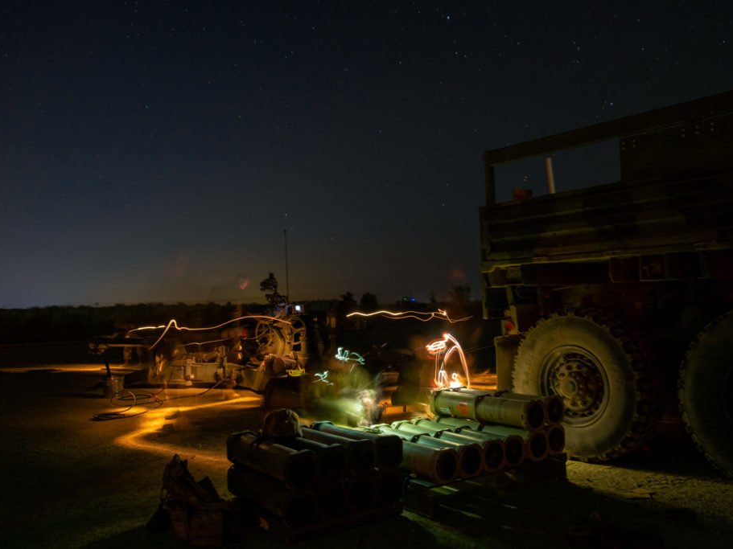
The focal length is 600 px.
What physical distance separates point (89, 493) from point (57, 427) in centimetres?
494

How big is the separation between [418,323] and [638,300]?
41.1 meters

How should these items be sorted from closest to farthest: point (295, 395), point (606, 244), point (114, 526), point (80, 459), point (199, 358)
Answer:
1. point (114, 526)
2. point (606, 244)
3. point (80, 459)
4. point (295, 395)
5. point (199, 358)

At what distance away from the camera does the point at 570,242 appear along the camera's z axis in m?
7.09

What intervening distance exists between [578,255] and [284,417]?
387cm

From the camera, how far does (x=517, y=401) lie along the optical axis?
6.62m

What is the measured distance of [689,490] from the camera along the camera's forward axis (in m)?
5.93

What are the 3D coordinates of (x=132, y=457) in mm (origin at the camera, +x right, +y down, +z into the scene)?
(-3202, 2513, 8283)

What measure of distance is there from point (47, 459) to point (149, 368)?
7.39 metres

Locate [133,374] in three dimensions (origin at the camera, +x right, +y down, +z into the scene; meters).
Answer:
(-6.34, 2.72, 16.45)

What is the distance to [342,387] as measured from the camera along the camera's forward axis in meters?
11.3

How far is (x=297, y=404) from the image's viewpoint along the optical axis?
438 inches

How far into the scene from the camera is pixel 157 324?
1811cm

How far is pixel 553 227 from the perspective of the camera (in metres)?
7.21

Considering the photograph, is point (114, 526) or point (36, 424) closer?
point (114, 526)

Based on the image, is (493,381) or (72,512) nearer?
(72,512)

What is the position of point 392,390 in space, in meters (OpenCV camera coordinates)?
(0.63, 2.82, 14.53)

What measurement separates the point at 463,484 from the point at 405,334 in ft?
94.5

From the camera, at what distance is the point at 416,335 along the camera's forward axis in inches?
1253

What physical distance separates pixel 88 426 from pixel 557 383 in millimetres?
8213

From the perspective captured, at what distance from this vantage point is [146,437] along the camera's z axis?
9651mm

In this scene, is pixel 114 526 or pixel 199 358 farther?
pixel 199 358

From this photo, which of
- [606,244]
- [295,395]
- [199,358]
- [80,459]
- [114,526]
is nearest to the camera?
[114,526]
